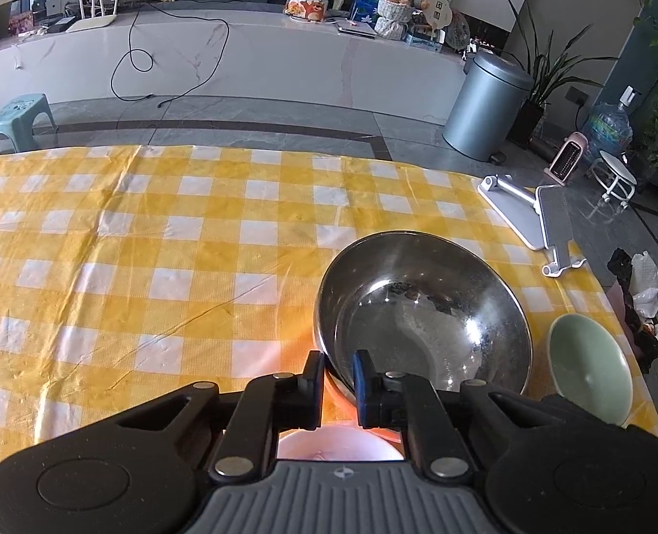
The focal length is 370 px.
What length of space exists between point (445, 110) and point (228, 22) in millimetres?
935

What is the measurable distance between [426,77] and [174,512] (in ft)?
4.996

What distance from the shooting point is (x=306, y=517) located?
4.7cm

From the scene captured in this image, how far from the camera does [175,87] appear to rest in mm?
1177

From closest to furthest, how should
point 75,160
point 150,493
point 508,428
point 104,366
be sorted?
point 150,493
point 508,428
point 104,366
point 75,160

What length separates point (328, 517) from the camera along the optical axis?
0.047 m

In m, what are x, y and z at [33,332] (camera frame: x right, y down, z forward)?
(-0.212, 0.045, 0.196)

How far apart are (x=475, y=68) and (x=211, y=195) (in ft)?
4.050

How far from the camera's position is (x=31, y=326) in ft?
0.650

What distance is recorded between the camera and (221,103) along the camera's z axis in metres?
1.225

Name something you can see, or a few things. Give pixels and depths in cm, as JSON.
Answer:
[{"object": "steel bowl", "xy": [422, 311], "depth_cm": 21.3}]

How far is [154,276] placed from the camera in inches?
9.82

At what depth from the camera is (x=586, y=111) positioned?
1.656 metres

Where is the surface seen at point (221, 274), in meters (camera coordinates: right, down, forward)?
(-0.079, 0.005, 0.264)

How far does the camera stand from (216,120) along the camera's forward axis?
115.0cm

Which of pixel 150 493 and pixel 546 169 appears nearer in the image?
pixel 150 493

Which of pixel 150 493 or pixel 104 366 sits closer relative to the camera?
pixel 150 493

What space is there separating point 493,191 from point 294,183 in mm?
237
